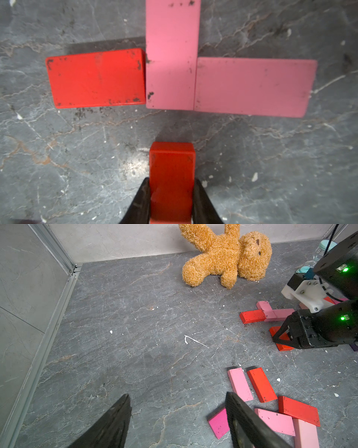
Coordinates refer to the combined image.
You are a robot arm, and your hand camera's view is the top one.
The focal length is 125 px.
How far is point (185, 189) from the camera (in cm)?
8.2
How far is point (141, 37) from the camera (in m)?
0.08
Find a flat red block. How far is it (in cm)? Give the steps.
Location: (96, 77)
Endpoints: (49, 81), (145, 75)
Size in the image = sqrt((145 - 49)^2 + (81 - 75)^2) = 96 px
Actual size: about 6.2 cm
Depth = focal length * actual size / size in the image = 125 * 6.2 / 96 = 8.1 cm
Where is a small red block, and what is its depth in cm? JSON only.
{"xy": [171, 161], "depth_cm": 8.1}
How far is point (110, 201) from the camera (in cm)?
11.0
